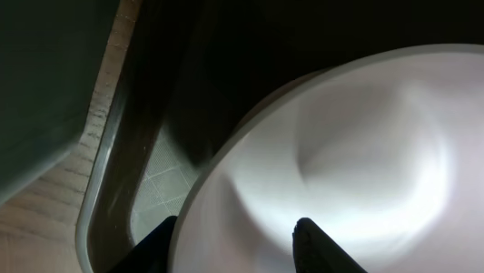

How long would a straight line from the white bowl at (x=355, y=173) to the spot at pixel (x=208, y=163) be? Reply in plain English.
My estimate is 5.5 cm.
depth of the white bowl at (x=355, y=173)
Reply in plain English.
Looks like 10.8 cm.
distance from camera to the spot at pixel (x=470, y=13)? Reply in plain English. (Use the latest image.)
10.0 cm or so.
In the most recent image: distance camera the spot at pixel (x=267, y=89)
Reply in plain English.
The spot at pixel (x=267, y=89) sits about 10.5 cm away.
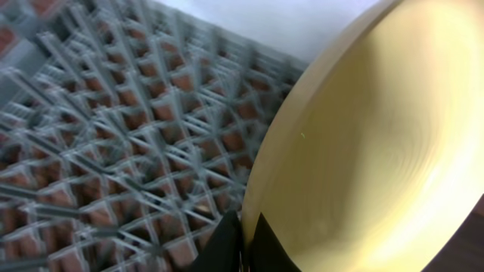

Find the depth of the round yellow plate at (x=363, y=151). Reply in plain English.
It's about 12.0 cm away.
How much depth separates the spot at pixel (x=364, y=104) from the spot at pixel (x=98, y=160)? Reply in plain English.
Roughly 19.7 cm farther from the camera.
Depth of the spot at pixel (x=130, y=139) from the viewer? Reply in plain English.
Maybe 31.9 cm.
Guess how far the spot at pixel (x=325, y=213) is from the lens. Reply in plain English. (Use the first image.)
Its depth is about 11.4 cm.
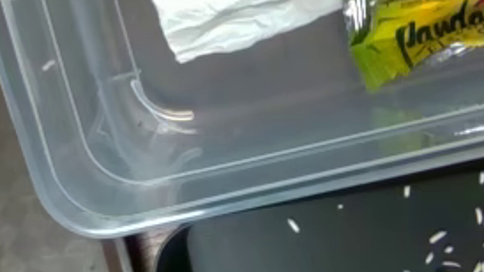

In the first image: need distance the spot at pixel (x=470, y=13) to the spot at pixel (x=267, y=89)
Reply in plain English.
approx 7.4 cm
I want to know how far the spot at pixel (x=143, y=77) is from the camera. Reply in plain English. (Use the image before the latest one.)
About 35.3 cm from the camera.
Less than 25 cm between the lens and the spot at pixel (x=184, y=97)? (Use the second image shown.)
no
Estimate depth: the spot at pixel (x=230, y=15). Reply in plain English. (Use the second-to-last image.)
It's roughly 36.5 cm from the lens.
